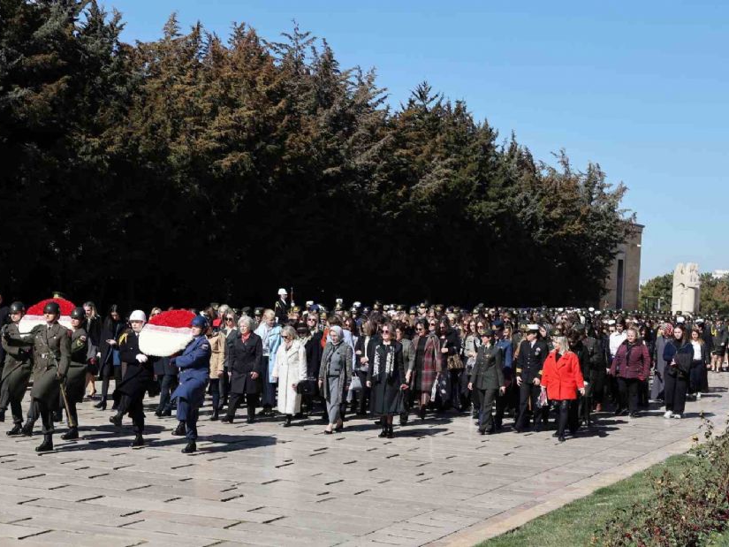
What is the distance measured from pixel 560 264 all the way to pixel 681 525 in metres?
55.0

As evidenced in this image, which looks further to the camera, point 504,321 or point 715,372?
point 715,372

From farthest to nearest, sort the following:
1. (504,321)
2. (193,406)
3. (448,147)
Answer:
1. (448,147)
2. (504,321)
3. (193,406)

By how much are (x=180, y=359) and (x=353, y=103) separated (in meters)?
29.0

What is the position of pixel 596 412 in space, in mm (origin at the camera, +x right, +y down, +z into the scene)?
(4956, 2969, 22589)

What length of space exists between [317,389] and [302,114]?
21404 mm

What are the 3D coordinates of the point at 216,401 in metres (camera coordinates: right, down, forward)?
(-2.59, 2.24, 18.46)

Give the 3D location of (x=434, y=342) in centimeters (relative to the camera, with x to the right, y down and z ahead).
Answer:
(133, 132, 2015)

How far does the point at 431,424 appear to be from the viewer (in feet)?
63.0

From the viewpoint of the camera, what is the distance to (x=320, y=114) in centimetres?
4060

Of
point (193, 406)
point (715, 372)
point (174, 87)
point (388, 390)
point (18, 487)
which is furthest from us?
point (715, 372)

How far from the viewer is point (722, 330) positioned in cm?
3879

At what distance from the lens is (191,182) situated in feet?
104

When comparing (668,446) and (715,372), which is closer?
(668,446)

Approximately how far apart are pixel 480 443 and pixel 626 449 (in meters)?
2.35

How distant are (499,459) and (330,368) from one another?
356 cm

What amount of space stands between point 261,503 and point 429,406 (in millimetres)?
10917

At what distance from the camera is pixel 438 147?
50642mm

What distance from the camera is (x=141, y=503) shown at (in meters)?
10.8

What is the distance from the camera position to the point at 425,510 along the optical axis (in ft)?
36.4

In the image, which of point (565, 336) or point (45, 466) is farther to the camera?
point (565, 336)

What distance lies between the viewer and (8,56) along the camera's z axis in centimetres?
2726

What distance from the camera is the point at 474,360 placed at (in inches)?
790
